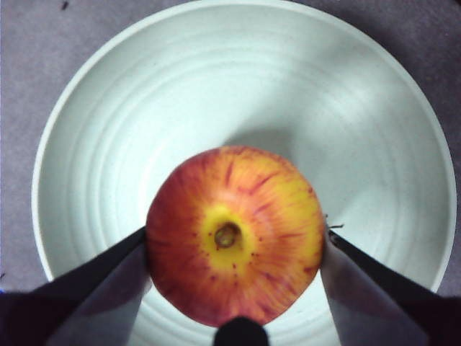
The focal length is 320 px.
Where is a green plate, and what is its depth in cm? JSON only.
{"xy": [359, 108], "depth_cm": 16.3}
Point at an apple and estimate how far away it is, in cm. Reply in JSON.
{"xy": [234, 231], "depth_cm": 11.2}
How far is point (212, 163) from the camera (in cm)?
11.4
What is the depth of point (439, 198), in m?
0.156
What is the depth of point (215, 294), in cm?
10.8
